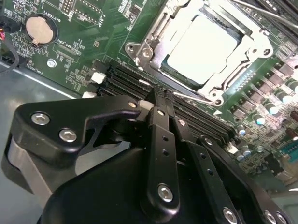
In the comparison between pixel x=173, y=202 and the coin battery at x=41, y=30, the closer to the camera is pixel x=173, y=202.
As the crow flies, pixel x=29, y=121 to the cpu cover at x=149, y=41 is 107 mm.
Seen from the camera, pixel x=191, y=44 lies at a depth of 144 mm.
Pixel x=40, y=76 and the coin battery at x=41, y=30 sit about 43 mm from each other.
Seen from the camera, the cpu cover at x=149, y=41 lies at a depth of 145 mm.
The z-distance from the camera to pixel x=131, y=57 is 157 mm.
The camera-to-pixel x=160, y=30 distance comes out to 140 mm.
